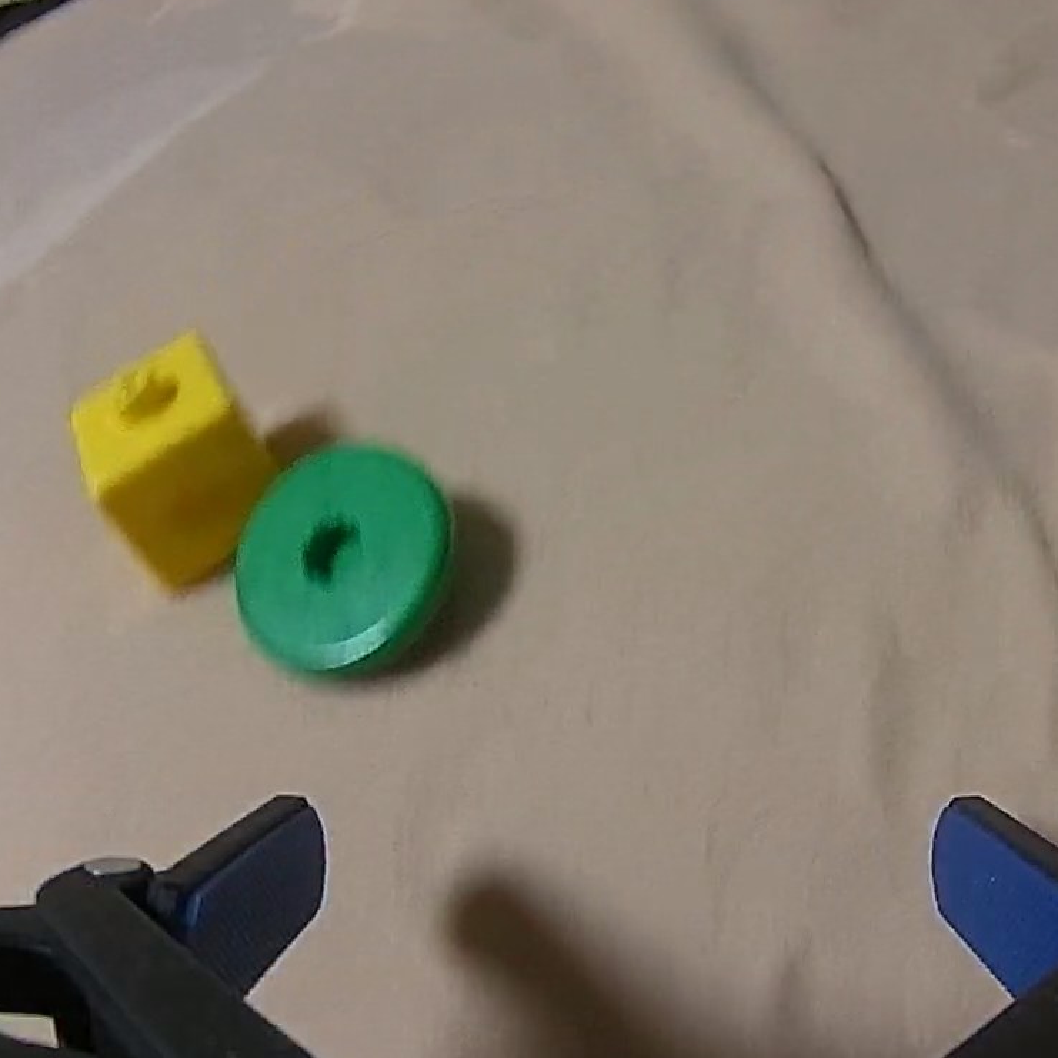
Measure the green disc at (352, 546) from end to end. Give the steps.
Real size ≈ 4.9 cm
Endpoints: (280, 668), (407, 456)
Size in pixels = √((407 − 280)² + (668 − 456)²) = 247 px
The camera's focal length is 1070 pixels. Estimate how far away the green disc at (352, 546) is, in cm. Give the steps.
Depth = focal length × real size ÷ size in pixels = 1070 × 4.9 ÷ 247 = 21.2 cm
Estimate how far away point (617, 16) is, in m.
0.382
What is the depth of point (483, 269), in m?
0.284
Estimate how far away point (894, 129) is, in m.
0.313
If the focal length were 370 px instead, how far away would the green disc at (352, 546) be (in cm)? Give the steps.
Depth = focal length × real size ÷ size in pixels = 370 × 4.9 ÷ 247 = 7.3 cm
